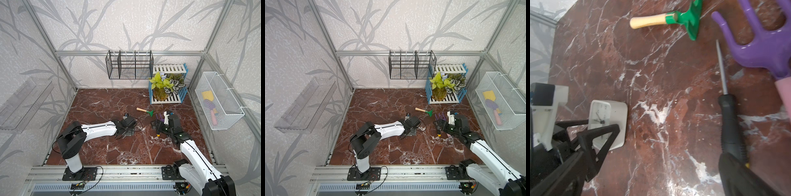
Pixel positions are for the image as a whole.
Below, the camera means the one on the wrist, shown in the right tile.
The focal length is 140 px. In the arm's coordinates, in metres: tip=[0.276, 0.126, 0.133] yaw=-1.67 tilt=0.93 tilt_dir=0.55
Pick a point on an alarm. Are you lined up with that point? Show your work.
Alarm: at (618, 111)
Going straight down, the gripper lands at: (711, 136)
Offset right in the image ≈ -0.170 m
Offset up in the image ≈ 0.030 m
Image right, in the arm's axes = (cos(yaw), sin(yaw)) = (cos(-1.67), sin(-1.67)) = (-0.099, -0.995)
Image up, in the arm's axes = (-sin(yaw), cos(yaw)) = (0.995, -0.099)
Move = offset right × image right + offset up × image up = -0.170 × (-0.099, -0.995) + 0.030 × (0.995, -0.099) = (0.047, 0.166) m
Target = tip + move = (0.276, 0.126) + (0.047, 0.166) = (0.323, 0.292) m
Distance to move = √(0.047² + 0.166²) = 0.173 m
Lined up (within 0.02 m)? 0.173 ≥ 0.02, so no
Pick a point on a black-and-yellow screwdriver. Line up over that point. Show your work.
Black-and-yellow screwdriver: at (728, 121)
Going straight down, the gripper lands at: (711, 136)
Offset right in the image ≈ 0.026 m
Offset up in the image ≈ 0.020 m
Image right, in the arm's axes = (cos(yaw), sin(yaw)) = (cos(-1.67), sin(-1.67)) = (-0.099, -0.995)
Image up, in the arm's axes = (-sin(yaw), cos(yaw)) = (0.995, -0.099)
Move = offset right × image right + offset up × image up = 0.026 × (-0.099, -0.995) + 0.020 × (0.995, -0.099) = (0.017, -0.028) m
Target = tip + move = (0.276, 0.126) + (0.017, -0.028) = (0.293, 0.098) m
Distance to move = √(0.017² + (-0.028)²) = 0.033 m
Lined up before moving (within 0.02 m)? 0.033 ≥ 0.02, so no
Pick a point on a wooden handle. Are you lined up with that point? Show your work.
Wooden handle: at (650, 21)
Going straight down, the gripper lands at: (711, 136)
Offset right in the image ≈ -0.092 m
Offset up in the image ≈ 0.190 m
Image right, in the arm's axes = (cos(yaw), sin(yaw)) = (cos(-1.67), sin(-1.67)) = (-0.099, -0.995)
Image up, in the arm's axes = (-sin(yaw), cos(yaw)) = (0.995, -0.099)
Move = offset right × image right + offset up × image up = -0.092 × (-0.099, -0.995) + 0.190 × (0.995, -0.099) = (0.198, 0.073) m
Target = tip + move = (0.276, 0.126) + (0.198, 0.073) = (0.474, 0.199) m
Distance to move = √(0.198² + 0.073²) = 0.211 m
Lined up (within 0.02 m)? 0.211 ≥ 0.02, so no
